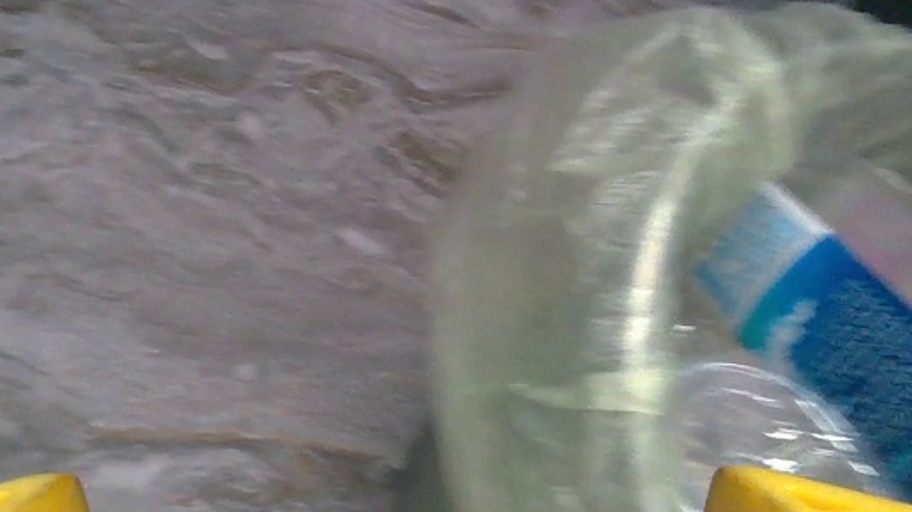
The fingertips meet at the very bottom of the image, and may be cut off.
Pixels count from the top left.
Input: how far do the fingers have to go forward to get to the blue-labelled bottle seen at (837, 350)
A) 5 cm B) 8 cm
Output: B)
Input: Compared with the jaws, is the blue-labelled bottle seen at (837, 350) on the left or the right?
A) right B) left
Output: A)
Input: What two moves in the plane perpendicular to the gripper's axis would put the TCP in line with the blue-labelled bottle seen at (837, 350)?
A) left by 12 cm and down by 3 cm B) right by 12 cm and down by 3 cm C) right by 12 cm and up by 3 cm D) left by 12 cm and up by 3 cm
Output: B)
